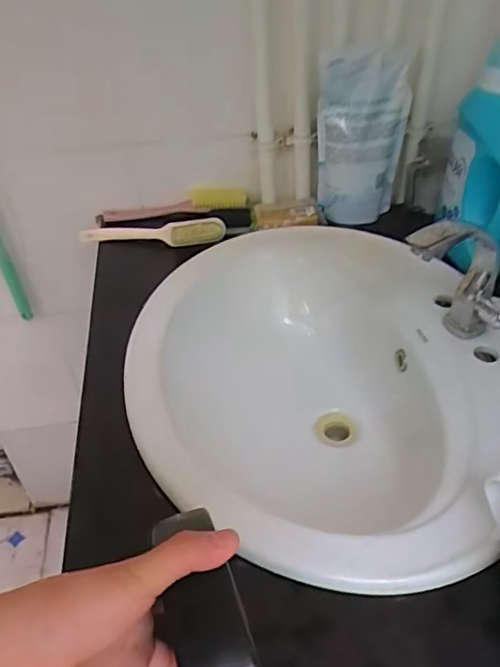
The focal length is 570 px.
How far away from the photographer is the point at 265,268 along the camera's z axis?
759mm

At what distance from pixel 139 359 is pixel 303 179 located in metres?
0.403

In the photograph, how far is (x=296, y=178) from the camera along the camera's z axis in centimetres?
87.3

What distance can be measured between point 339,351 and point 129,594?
1.706 feet

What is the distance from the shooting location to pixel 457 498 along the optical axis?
1.611ft

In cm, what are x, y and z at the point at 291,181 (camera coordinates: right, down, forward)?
(6.4, -23.1, 87.7)

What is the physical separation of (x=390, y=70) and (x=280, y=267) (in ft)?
0.921

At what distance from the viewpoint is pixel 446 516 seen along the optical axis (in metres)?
0.479

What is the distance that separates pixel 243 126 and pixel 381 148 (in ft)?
0.680

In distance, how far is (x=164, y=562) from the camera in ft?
0.887

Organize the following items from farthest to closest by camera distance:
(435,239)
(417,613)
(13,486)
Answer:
(13,486) > (435,239) > (417,613)

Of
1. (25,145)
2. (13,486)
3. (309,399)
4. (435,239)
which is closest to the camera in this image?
(435,239)

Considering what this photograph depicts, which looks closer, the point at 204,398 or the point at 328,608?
the point at 328,608

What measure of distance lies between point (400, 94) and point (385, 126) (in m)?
0.043

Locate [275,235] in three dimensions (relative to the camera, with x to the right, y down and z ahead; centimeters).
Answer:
(3.7, -14.0, 81.9)

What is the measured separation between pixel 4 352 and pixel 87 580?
97.9cm

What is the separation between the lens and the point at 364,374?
73.5 cm

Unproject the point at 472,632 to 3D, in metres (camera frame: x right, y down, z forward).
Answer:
(0.171, 0.230, 0.424)

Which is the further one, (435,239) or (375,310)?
(375,310)

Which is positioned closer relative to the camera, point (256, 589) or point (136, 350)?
point (256, 589)

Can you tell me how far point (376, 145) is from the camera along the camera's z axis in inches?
30.98

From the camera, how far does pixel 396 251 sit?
73.8 cm

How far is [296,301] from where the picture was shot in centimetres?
72.6
